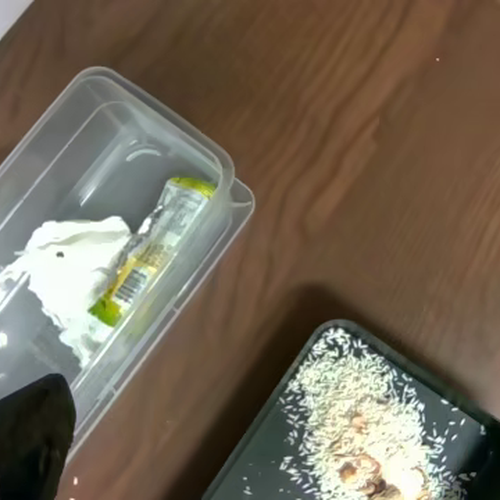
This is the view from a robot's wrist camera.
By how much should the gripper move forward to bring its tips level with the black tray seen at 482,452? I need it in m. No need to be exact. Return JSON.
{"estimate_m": 0.19}
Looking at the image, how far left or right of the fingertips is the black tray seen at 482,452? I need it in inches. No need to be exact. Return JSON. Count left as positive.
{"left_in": -6}
